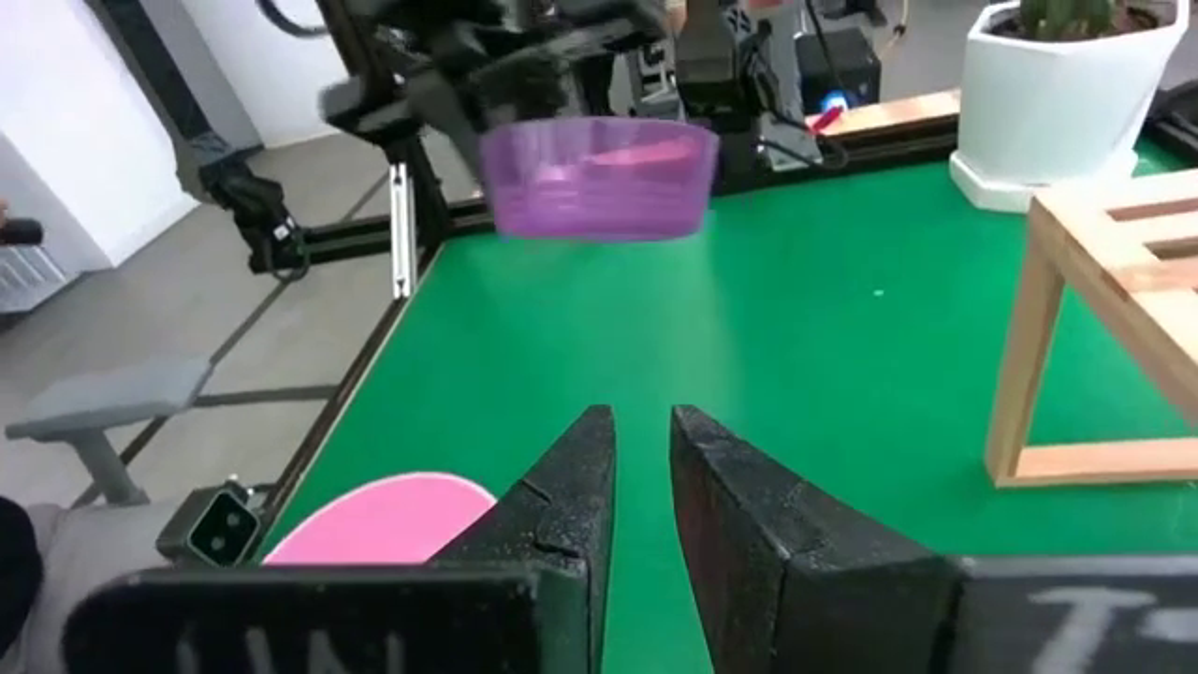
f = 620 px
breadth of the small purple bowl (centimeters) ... 4.9
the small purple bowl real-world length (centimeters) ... 10.3
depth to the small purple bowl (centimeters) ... 25.3
